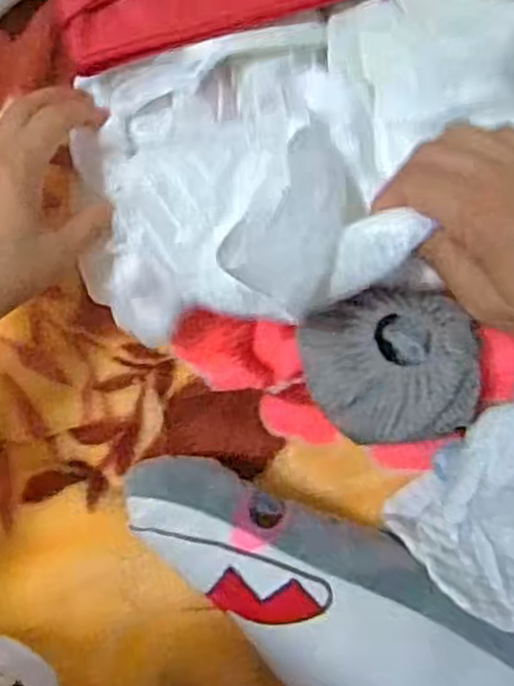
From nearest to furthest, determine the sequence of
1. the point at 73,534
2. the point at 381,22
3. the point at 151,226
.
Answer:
the point at 151,226
the point at 381,22
the point at 73,534

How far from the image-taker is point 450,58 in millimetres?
393

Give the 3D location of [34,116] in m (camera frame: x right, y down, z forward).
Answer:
(-0.112, -0.114, 0.373)

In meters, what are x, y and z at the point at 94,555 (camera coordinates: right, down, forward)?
(-0.095, 0.122, 0.448)

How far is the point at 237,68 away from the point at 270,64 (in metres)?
0.023

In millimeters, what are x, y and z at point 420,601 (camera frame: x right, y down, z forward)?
(79, 130, 426)

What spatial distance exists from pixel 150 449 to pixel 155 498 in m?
0.060

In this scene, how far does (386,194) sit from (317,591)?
198mm

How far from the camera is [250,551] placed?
405 millimetres

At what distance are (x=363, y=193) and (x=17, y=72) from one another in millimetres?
214

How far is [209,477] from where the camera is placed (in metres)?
0.420

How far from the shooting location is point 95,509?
1.486 ft

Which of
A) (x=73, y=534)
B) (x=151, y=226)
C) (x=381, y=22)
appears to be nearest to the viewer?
(x=151, y=226)

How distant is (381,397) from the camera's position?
16.38 inches

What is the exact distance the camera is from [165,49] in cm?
40.7

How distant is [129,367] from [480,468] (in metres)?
0.204

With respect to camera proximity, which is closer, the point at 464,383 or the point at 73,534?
the point at 464,383

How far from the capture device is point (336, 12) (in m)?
0.413

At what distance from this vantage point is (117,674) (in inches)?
17.20

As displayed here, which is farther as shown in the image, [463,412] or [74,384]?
[74,384]

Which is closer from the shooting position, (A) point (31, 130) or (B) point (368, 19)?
(A) point (31, 130)

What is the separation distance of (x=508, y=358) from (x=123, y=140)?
0.244 metres

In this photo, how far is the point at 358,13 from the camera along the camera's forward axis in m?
0.410
